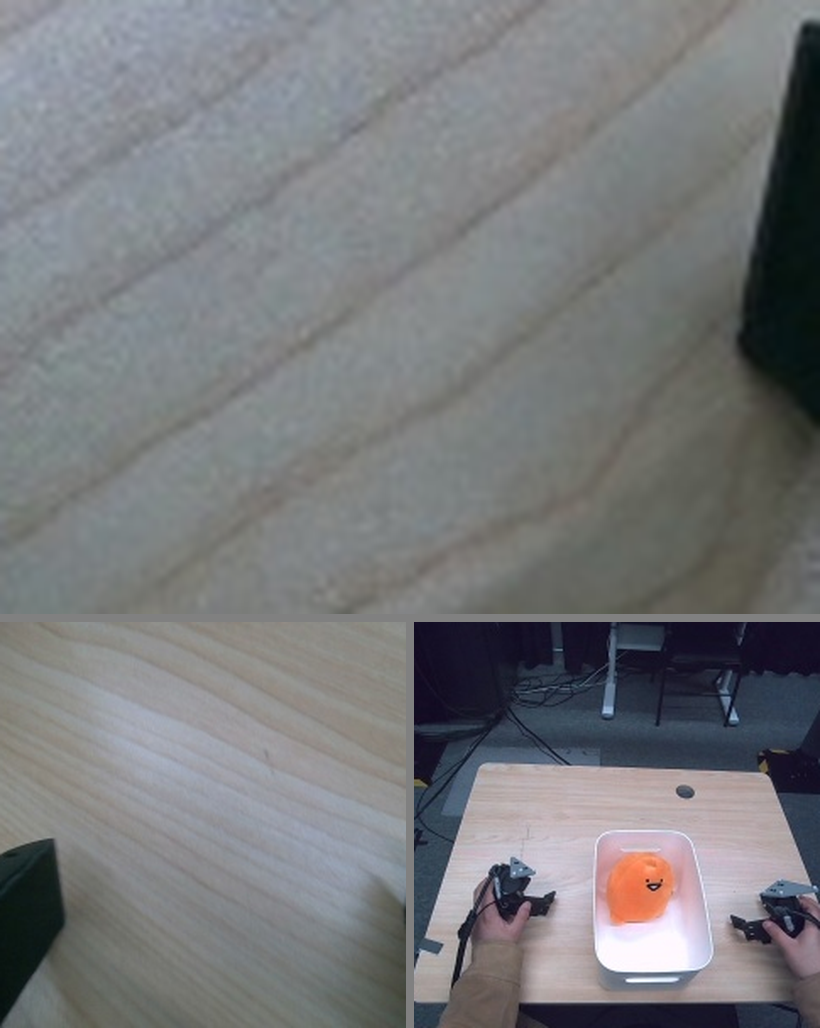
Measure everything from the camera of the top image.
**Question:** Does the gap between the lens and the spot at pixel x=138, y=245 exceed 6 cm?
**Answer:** Yep.

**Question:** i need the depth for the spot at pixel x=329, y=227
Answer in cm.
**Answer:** 10.7 cm.

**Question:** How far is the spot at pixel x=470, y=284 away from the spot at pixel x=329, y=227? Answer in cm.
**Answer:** 1.1 cm.

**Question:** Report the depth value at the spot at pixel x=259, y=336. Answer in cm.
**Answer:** 10.3 cm.

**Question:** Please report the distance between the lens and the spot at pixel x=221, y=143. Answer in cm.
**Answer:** 10.7 cm.

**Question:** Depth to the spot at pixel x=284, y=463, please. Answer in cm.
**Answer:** 10.1 cm.

